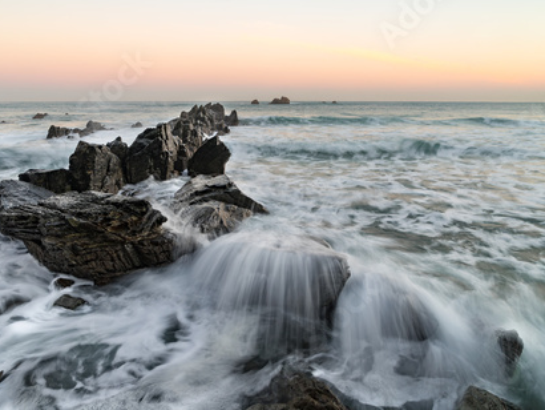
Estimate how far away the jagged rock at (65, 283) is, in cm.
481.2
